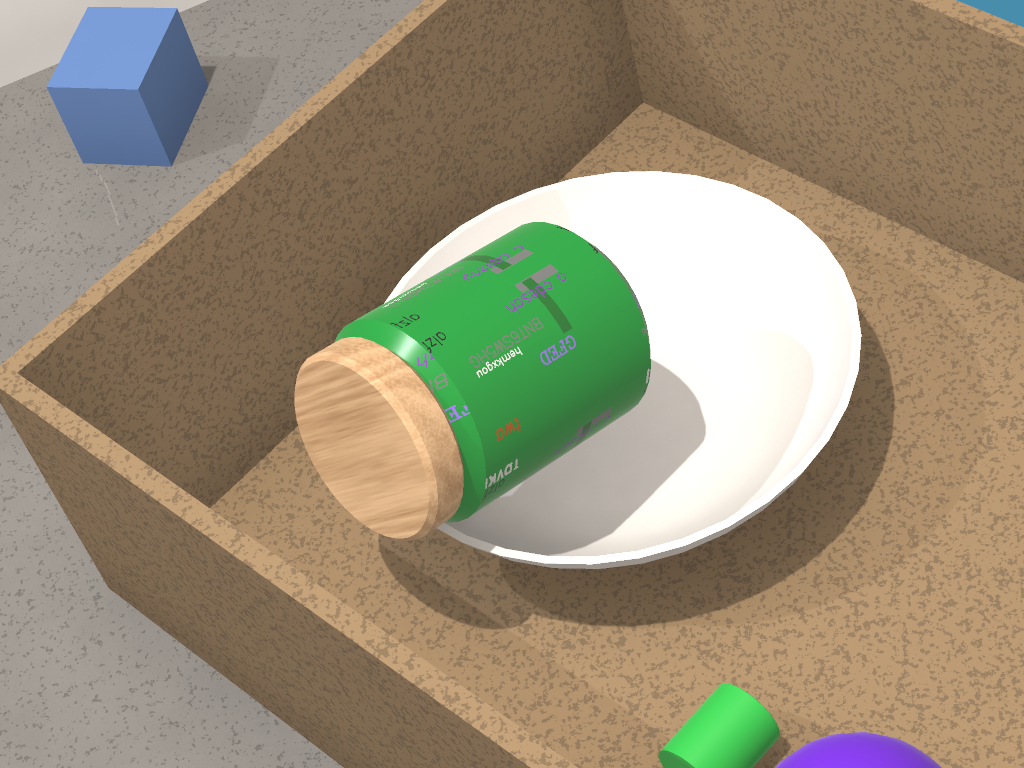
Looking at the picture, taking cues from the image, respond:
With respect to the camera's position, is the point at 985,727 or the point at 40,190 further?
the point at 40,190

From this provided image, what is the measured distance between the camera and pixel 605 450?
0.799 m

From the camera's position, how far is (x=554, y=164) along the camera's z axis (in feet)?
2.916

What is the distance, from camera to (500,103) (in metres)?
0.846

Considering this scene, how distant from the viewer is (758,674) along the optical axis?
2.404 feet

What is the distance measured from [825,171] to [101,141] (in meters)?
0.308

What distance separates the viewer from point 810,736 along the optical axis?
71.5 centimetres

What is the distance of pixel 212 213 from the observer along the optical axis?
75.6 centimetres

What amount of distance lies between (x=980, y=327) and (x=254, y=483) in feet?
0.884

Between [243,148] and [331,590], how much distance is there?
0.241 meters

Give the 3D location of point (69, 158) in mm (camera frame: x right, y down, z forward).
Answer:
(-190, -97, 968)

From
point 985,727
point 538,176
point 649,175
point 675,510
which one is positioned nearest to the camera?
point 985,727

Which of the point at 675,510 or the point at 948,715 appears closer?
the point at 948,715

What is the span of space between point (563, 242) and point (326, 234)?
10.5 centimetres

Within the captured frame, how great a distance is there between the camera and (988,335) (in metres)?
0.804

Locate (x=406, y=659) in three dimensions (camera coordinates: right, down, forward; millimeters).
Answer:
(-29, 76, 621)

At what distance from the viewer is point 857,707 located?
718mm
